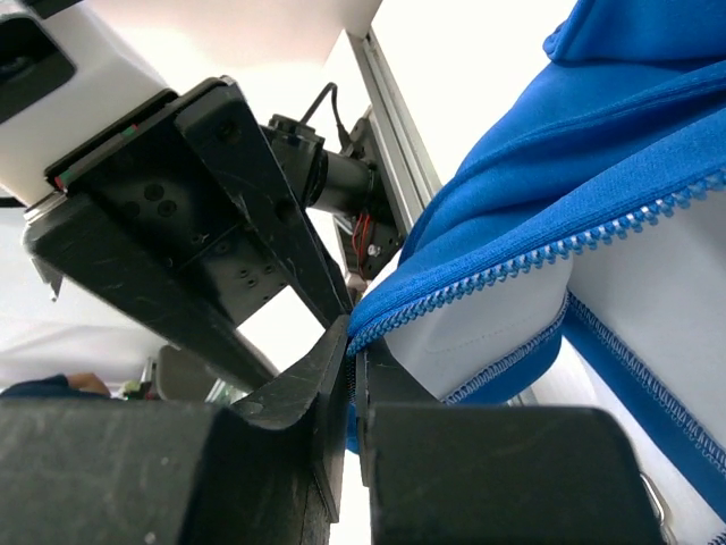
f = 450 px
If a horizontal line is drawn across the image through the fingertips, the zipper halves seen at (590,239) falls above it.
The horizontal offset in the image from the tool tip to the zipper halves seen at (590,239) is 5.3 centimetres right.
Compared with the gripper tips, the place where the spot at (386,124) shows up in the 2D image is higher.
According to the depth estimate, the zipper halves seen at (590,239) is 9.6 centimetres from the camera.
